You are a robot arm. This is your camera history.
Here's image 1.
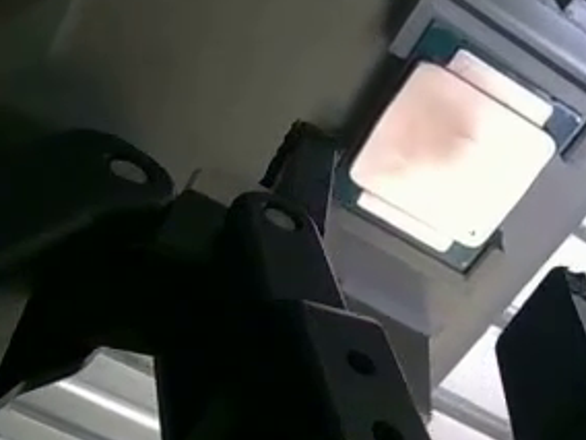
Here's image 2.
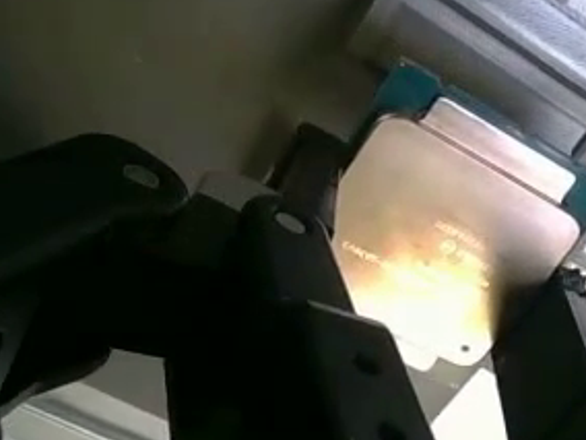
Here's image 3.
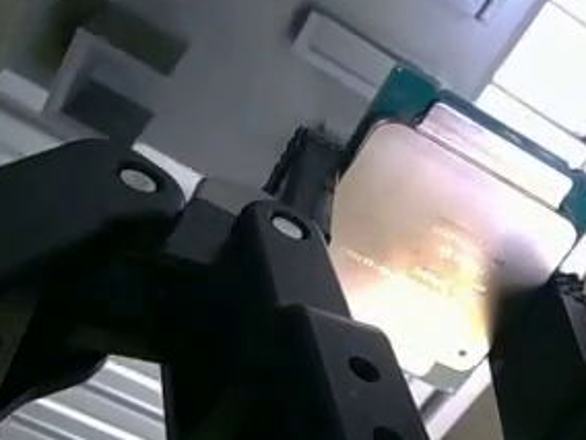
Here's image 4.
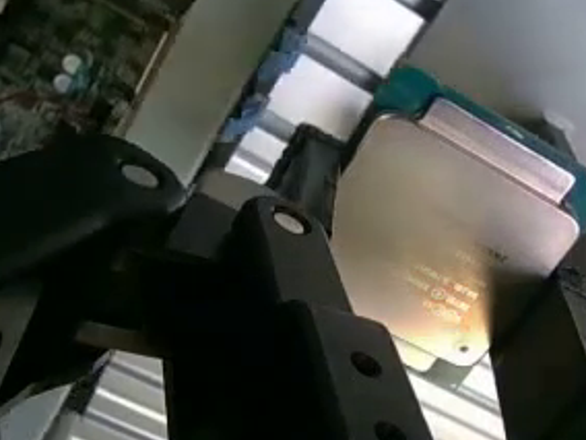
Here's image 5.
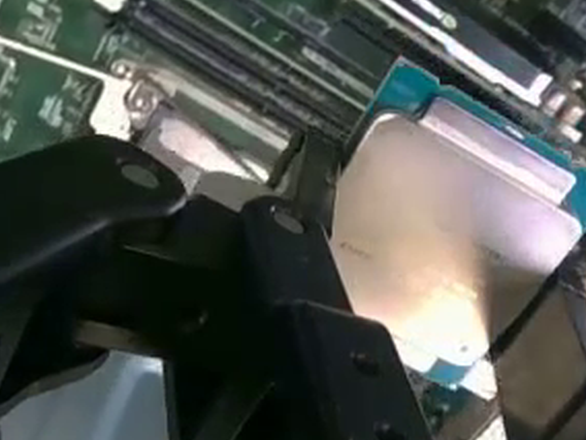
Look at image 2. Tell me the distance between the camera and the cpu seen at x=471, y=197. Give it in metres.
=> The cpu seen at x=471, y=197 lies at roughly 0.137 m from the camera.
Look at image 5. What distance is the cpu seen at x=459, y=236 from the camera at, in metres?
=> The camera's distance to the cpu seen at x=459, y=236 comes out to 0.138 m.
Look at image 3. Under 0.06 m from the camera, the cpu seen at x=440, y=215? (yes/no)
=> No.
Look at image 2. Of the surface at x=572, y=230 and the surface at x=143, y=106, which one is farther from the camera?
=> Seen from the camera, of the surface at x=143, y=106 and the surface at x=572, y=230 the further one is the surface at x=143, y=106.
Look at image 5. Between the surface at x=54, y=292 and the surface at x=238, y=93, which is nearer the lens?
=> Looking at the surface at x=238, y=93 and the surface at x=54, y=292, the camera sits closer to the surface at x=54, y=292.
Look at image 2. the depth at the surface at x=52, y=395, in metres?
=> The depth of the surface at x=52, y=395 is 0.234 m.
